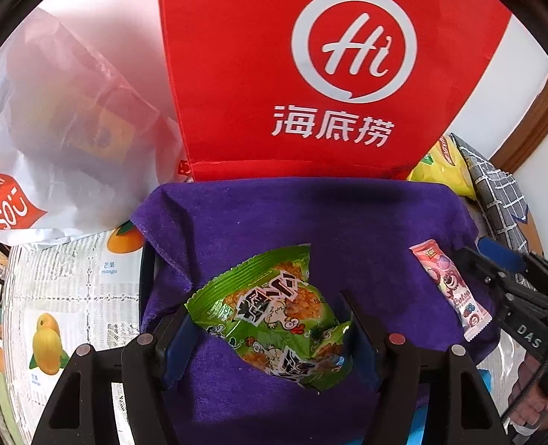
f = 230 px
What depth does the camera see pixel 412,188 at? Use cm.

21.7

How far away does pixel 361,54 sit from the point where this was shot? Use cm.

10.5

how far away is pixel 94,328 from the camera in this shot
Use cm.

13.7

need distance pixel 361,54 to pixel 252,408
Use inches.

9.7

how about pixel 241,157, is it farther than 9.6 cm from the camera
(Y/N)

Y

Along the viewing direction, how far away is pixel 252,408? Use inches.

4.9

